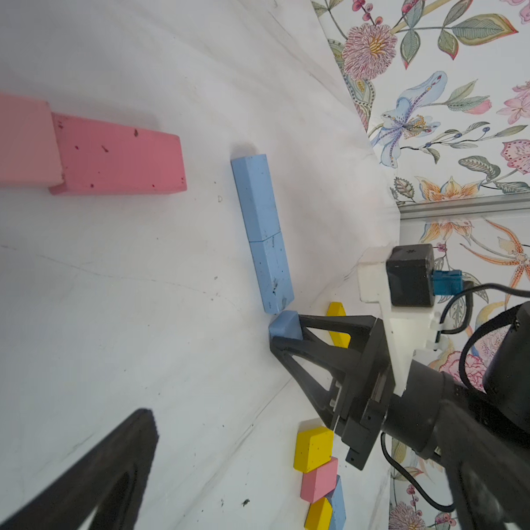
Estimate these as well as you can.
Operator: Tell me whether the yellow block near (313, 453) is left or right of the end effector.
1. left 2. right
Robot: 2. right
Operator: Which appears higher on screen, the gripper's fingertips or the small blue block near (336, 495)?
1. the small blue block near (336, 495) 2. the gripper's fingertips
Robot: 2. the gripper's fingertips
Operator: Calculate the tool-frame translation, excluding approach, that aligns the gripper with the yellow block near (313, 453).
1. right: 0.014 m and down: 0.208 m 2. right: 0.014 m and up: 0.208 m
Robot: 1. right: 0.014 m and down: 0.208 m
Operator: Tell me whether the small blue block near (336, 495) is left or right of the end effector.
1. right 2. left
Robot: 1. right
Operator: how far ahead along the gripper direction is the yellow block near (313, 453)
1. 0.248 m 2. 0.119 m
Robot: 2. 0.119 m
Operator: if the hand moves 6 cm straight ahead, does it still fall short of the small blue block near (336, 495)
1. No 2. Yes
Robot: 2. Yes
